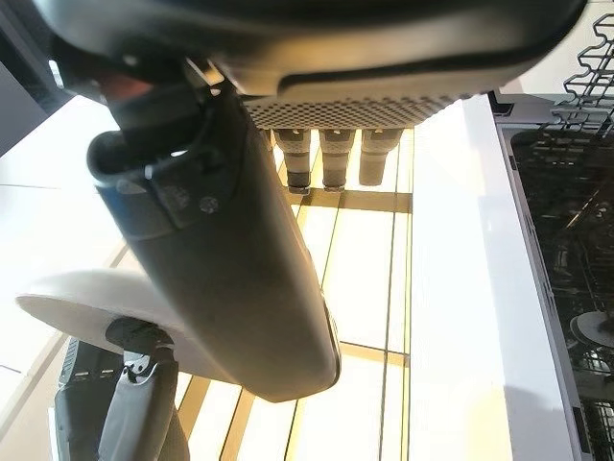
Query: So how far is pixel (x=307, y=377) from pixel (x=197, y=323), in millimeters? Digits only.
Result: 60
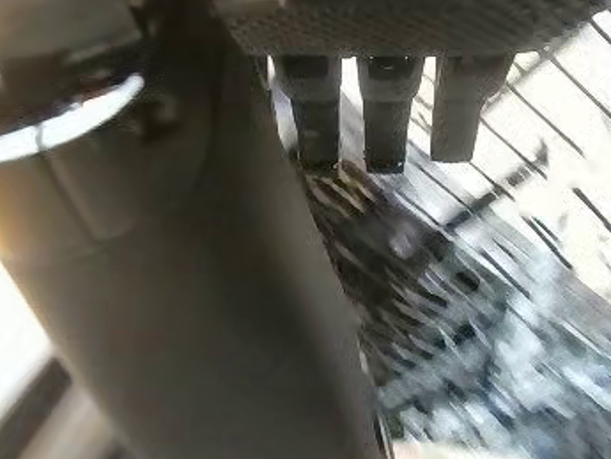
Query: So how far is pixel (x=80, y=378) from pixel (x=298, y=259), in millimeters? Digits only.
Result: 32
